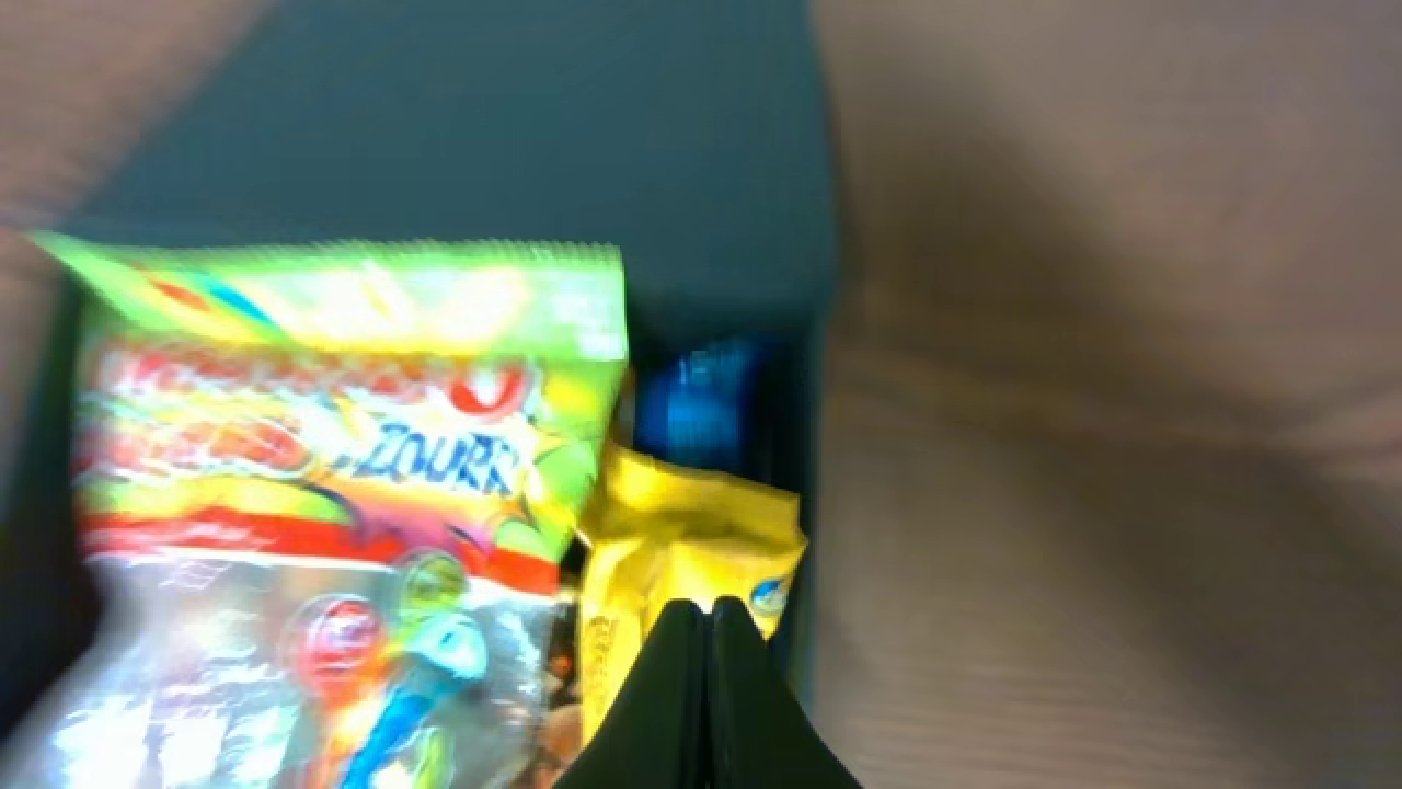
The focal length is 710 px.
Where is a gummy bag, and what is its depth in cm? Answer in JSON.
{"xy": [347, 393], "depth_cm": 16.4}
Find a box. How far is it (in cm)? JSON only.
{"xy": [610, 121], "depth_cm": 26.2}
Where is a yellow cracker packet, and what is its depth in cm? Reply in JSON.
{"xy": [693, 535], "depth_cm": 17.2}
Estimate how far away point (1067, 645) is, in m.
0.236
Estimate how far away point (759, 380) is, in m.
0.213
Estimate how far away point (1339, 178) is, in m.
0.274
